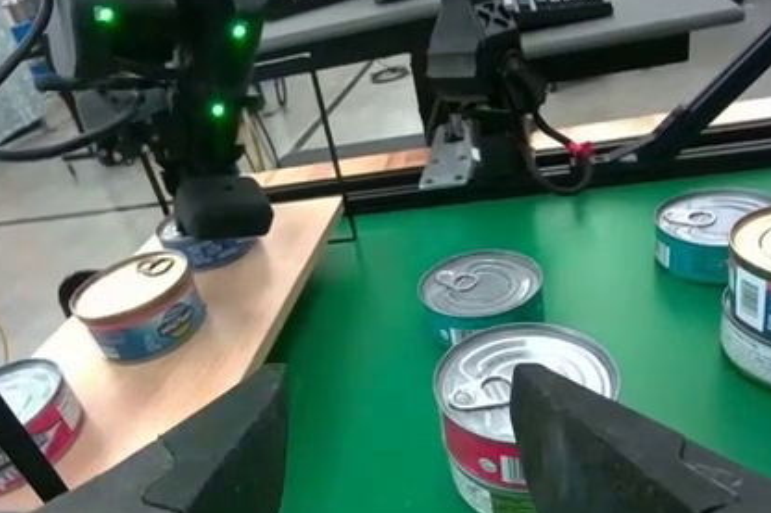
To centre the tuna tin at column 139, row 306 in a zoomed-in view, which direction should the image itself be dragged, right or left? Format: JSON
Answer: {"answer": "right"}
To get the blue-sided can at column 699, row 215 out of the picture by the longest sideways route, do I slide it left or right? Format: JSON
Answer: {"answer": "left"}
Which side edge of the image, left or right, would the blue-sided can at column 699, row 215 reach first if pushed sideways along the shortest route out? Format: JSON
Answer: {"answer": "right"}
